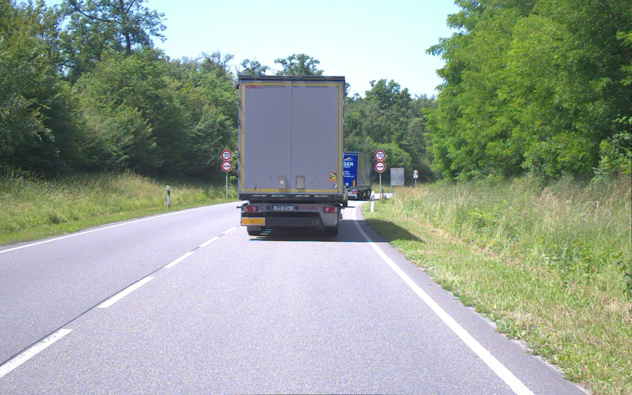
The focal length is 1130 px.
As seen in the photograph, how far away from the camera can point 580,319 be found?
12.0m

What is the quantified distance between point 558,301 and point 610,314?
1.01m

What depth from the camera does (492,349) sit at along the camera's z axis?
33.2ft

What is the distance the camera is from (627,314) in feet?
41.7

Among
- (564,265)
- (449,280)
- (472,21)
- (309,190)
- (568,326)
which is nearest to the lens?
(568,326)

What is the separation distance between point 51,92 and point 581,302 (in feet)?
147

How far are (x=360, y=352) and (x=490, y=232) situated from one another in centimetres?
1750

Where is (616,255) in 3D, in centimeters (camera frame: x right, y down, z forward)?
(428, 88, 1597)

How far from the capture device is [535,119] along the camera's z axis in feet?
129

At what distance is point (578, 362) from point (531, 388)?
1.10m

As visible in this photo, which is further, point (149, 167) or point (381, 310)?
point (149, 167)

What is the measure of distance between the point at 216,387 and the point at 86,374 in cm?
116

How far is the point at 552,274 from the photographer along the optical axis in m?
17.7

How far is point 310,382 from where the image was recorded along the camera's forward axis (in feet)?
27.8

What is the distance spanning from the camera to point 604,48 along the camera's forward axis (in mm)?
30070

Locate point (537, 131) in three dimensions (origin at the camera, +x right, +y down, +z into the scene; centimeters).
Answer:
(822, -227, 4151)

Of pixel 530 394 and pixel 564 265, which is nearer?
pixel 530 394

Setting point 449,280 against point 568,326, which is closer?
point 568,326

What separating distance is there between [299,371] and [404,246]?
1657cm

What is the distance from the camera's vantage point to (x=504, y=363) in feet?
30.8

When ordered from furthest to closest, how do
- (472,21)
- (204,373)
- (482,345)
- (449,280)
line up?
(472,21)
(449,280)
(482,345)
(204,373)

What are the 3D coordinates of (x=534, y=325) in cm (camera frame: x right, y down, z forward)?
(223, 132, 1140)

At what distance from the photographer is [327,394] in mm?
7919
